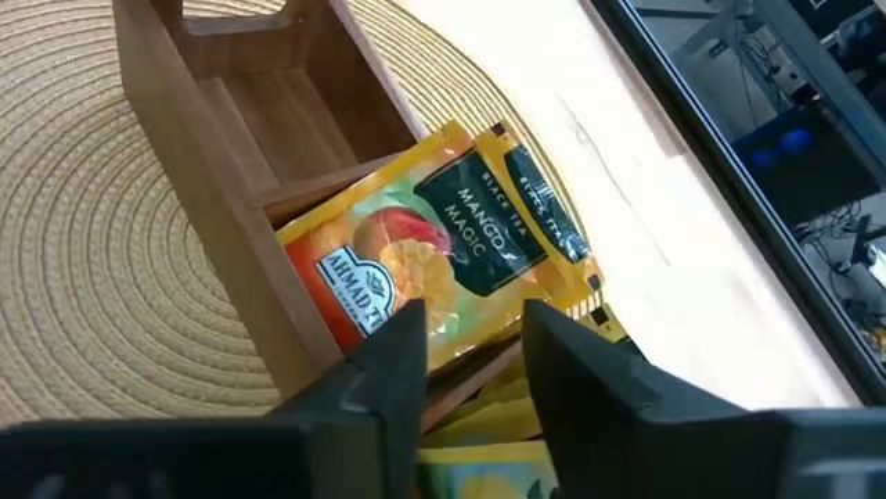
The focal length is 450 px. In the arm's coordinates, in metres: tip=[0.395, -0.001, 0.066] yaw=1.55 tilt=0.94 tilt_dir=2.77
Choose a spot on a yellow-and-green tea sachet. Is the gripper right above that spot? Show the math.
Yellow-and-green tea sachet: at (443, 250)
Spot straight below the gripper: (439, 353)
Gap right in the image ~ -0.002 m
Gap up in the image ~ 0.031 m
Image right, in the arm's axes = (cos(yaw), sin(yaw)) = (cos(1.55), sin(1.55)) = (0.021, 1.000)
Image up, in the arm's axes = (-sin(yaw), cos(yaw)) = (-1.000, 0.021)
Move = gap right * image right + gap up * image up = -0.002 * (0.021, 1.000) + 0.031 * (-1.000, 0.021) = (-0.031, -0.001) m
Target = tip + move = (0.395, -0.001) + (-0.031, -0.001) = (0.364, -0.002) m
Length of the move = sqrt((-0.031)**2 + (-0.001)**2) = 0.031 m
Lined up (within 0.02 m)? 0.031 >= 0.02, so no
